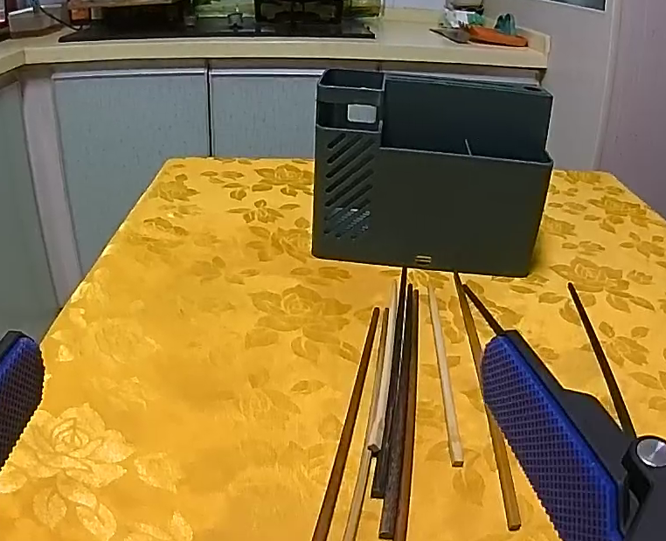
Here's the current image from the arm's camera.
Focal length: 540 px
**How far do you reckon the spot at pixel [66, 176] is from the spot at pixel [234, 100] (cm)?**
The distance is about 45.3 cm.

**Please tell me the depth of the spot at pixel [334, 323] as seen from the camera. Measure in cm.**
The camera is 42.4 cm from the spot at pixel [334, 323].

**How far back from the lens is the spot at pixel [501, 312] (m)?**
The camera is 0.443 m from the spot at pixel [501, 312].

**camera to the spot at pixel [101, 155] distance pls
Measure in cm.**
Its depth is about 113.4 cm.

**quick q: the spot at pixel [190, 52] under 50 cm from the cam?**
no

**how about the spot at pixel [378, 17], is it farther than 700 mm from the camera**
yes

